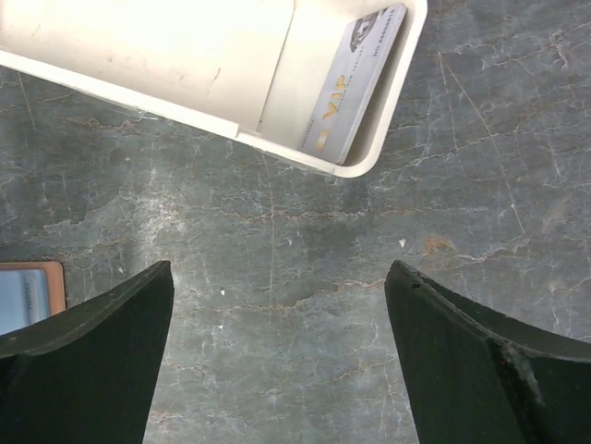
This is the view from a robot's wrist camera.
**Question:** What's the depth to the spot at pixel column 271, row 424?
A: 163 millimeters
B: 470 millimeters
C: 277 millimeters
D: 96 millimeters
**Answer:** C

**Question:** What depth does the camera see the spot at pixel column 505, row 425 at?
A: 50 millimeters
B: 71 millimeters
**Answer:** B

**Question:** Between the spot at pixel column 418, row 310 and the spot at pixel column 301, row 236, which is at greater depth?
A: the spot at pixel column 418, row 310
B: the spot at pixel column 301, row 236
**Answer:** B

**Question:** Let me know the depth of the spot at pixel column 470, row 141.
A: 376 millimeters
B: 255 millimeters
**Answer:** B

**Question:** is the spot at pixel column 367, row 130 nearer to camera compared to the spot at pixel column 315, row 75
A: No
B: Yes
**Answer:** B

**Question:** From the spot at pixel column 367, row 130, how far is the spot at pixel column 315, row 75?
A: 67 millimeters
B: 139 millimeters
**Answer:** A

